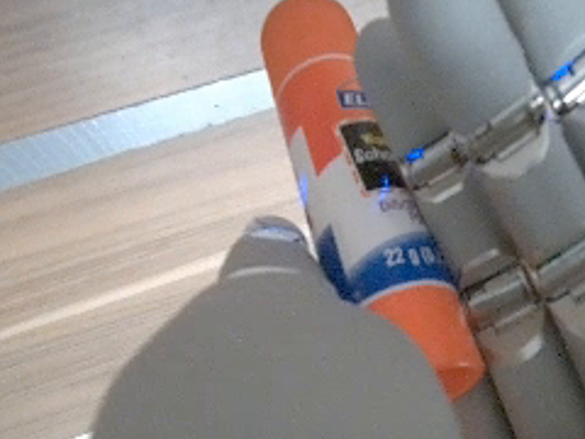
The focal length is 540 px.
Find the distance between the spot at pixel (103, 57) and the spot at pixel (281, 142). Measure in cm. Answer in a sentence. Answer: The real-world distance between the spot at pixel (103, 57) and the spot at pixel (281, 142) is approximately 7.2 centimetres.
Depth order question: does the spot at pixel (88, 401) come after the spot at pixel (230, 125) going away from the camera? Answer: Yes.
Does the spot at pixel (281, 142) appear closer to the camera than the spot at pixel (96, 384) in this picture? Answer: Yes.
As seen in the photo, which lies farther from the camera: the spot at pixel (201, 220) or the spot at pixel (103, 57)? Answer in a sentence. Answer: In terms of distance to the camera, between the spot at pixel (201, 220) and the spot at pixel (103, 57) the larger belongs to the spot at pixel (201, 220).
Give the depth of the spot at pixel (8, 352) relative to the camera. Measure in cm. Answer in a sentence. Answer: The picture puts the spot at pixel (8, 352) at a depth of 31.0 centimetres.
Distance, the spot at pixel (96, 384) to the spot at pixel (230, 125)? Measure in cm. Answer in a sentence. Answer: Measured point to point, the spot at pixel (96, 384) and the spot at pixel (230, 125) are 22.2 centimetres apart.
